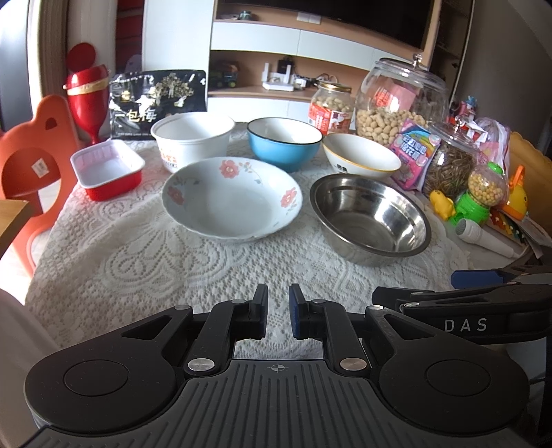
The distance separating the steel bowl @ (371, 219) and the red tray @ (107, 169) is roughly 487 mm.
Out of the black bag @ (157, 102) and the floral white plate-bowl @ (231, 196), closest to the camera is the floral white plate-bowl.
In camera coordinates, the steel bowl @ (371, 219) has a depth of 387 mm.
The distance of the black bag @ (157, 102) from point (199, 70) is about 116 mm.
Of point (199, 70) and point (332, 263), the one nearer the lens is point (332, 263).
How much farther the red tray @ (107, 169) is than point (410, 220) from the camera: 68 mm.
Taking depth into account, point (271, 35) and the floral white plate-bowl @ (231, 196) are 1559 mm apart.
